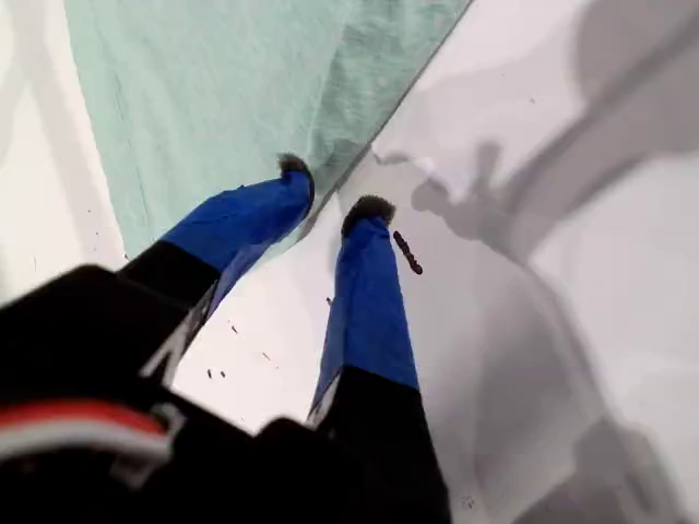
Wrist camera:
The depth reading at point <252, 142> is 201 mm.
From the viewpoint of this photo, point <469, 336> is 163 mm away.
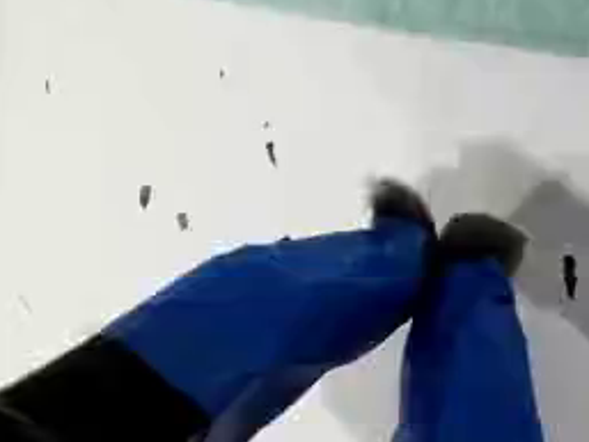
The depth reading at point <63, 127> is 210 mm.
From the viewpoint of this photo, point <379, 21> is 168 mm away.
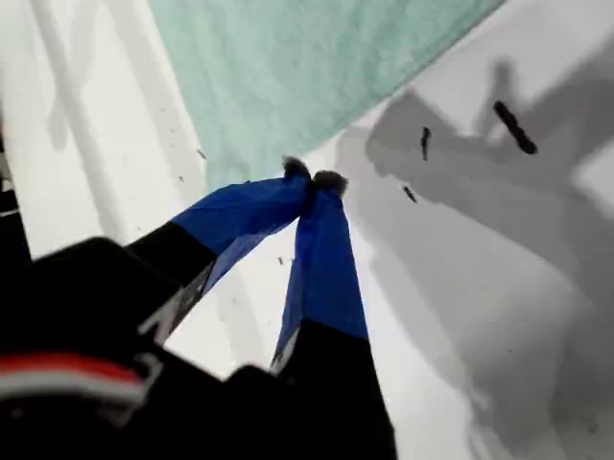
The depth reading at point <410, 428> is 170 mm.
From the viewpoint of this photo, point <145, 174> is 291 mm away.
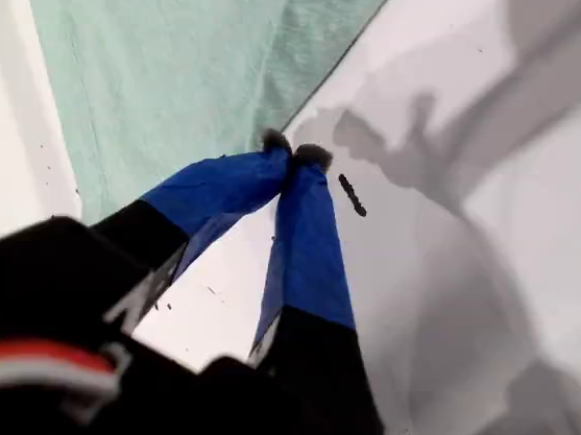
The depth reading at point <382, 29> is 152 mm.
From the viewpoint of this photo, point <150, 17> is 205 mm away.
